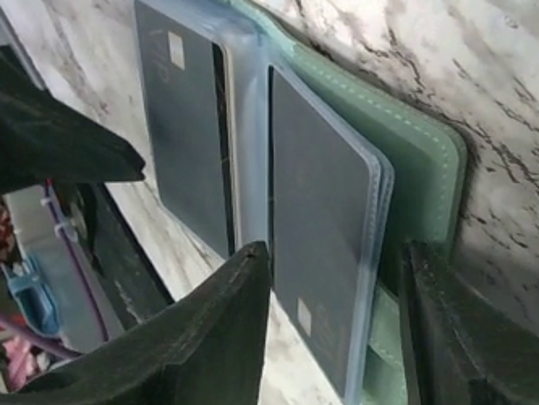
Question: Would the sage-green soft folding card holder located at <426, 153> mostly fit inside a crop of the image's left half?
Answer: No

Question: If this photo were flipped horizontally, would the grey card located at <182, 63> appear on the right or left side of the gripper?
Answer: Right

